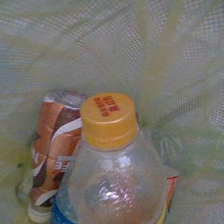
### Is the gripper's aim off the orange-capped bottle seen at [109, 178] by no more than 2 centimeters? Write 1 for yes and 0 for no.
0

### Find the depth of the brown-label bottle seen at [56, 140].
23.5 centimeters

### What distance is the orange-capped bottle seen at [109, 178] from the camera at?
15.1 centimeters

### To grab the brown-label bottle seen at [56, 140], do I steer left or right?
Left

